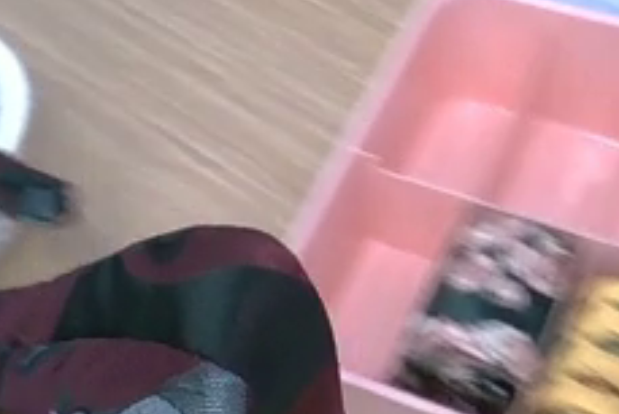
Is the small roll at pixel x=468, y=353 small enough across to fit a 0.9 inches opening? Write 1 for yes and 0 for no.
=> 0
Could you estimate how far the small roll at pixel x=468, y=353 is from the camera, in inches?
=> 17.8
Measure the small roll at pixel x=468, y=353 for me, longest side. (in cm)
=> 9.0
